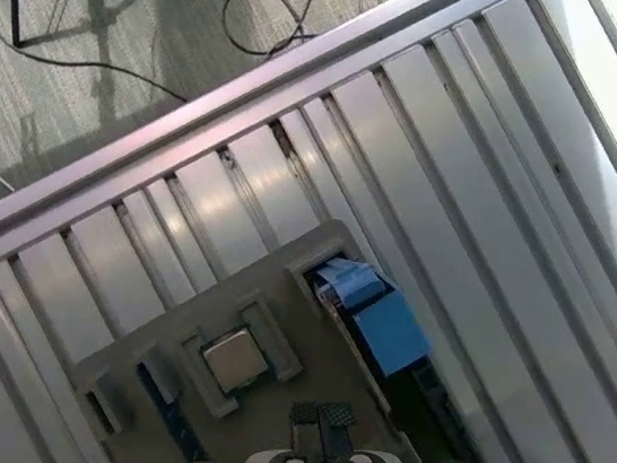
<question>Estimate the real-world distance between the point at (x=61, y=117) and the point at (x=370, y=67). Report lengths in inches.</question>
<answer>40 inches.</answer>
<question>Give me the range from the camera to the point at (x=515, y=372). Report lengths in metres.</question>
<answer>0.36 metres.</answer>
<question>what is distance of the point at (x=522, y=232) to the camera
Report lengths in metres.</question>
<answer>0.37 metres.</answer>
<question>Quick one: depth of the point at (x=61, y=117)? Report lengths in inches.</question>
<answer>46 inches.</answer>
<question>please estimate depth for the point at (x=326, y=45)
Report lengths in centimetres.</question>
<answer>36 centimetres.</answer>
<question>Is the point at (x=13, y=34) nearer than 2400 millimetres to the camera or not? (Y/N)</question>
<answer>Y.</answer>
